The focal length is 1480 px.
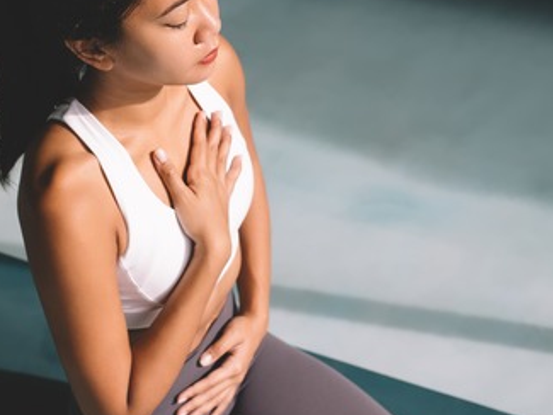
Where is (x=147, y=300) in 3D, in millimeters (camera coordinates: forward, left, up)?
(2150, 189, -135)

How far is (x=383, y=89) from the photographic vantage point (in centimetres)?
347

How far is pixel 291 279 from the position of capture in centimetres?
307

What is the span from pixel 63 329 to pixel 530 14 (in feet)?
6.42

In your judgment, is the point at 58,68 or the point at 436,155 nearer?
the point at 58,68

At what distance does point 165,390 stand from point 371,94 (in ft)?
4.91

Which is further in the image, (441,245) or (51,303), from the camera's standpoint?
(441,245)

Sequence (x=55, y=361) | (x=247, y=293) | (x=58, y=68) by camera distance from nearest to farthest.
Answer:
(x=58, y=68) < (x=247, y=293) < (x=55, y=361)

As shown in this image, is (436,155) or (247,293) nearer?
(247,293)

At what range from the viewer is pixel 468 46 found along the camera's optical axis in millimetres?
3557

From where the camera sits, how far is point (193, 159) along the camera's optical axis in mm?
2140

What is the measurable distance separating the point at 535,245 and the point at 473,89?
506 millimetres

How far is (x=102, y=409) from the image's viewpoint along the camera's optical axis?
82.2 inches

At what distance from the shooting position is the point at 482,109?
3401 mm

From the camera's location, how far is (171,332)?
2079 mm

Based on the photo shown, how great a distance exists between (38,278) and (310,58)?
167 centimetres

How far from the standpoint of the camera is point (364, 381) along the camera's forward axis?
9.32 feet

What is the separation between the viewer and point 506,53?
353cm

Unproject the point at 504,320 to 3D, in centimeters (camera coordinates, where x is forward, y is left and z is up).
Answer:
(296, -45, -23)

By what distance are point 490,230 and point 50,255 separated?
1.39 meters

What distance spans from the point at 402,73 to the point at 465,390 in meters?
0.95

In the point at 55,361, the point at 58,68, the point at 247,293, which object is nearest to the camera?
the point at 58,68

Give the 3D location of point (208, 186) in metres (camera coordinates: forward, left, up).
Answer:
(2.12, 0.10, 0.03)
